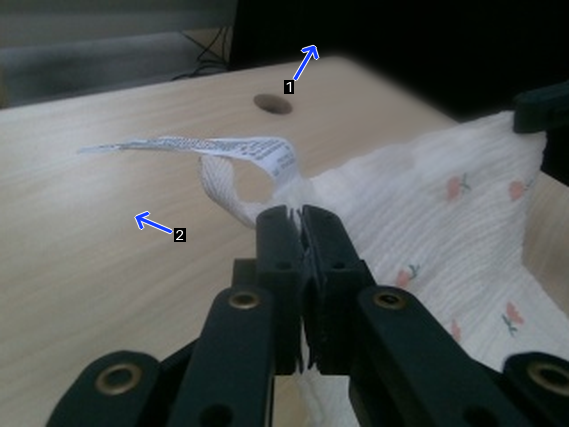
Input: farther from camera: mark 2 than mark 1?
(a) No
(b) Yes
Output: a
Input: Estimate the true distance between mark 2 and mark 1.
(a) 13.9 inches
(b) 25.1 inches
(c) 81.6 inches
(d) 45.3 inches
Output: d
